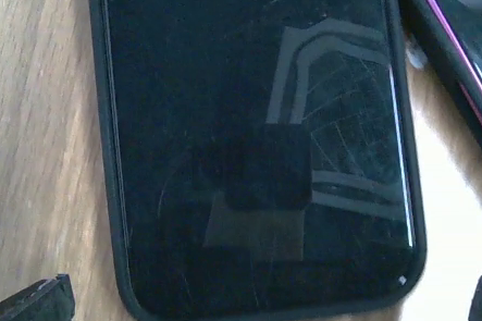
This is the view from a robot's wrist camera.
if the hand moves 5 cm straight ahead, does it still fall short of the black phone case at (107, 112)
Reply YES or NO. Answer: NO
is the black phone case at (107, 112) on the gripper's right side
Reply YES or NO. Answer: NO
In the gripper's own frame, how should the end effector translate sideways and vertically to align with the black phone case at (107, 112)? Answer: left 3.9 cm, then up 3.6 cm
